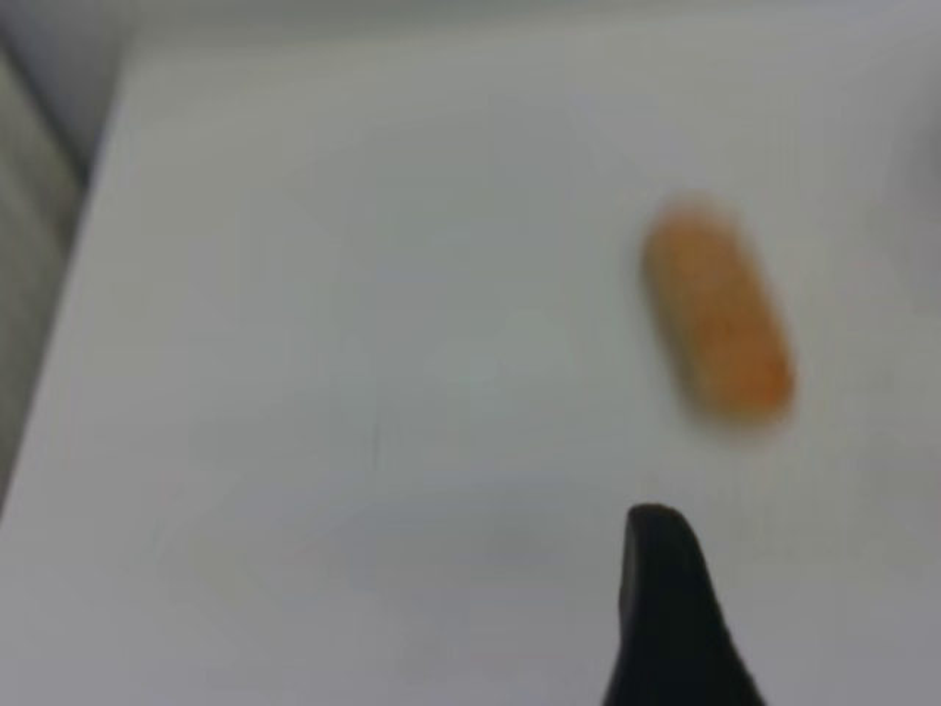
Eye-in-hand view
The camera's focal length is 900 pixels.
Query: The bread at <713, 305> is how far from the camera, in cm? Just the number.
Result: 52.0
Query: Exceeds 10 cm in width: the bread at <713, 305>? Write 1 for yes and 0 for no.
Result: 0
